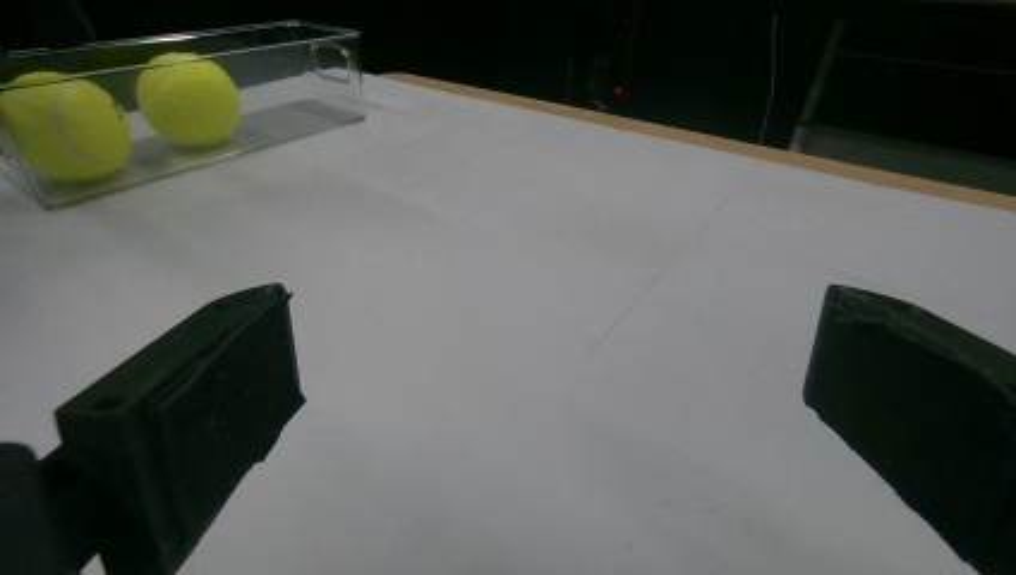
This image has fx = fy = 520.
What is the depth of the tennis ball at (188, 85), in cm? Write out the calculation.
Real size ≈ 5.9 cm
Opposite edges: (188, 53), (188, 144)
Size in the image = 144 − 53 = 91 px
Depth = focal length × real size / size in the image = 520 × 5.9 / 91 = 33.7 cm
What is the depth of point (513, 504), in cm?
15.7
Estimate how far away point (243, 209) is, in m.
0.317
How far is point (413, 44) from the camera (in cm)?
127.5
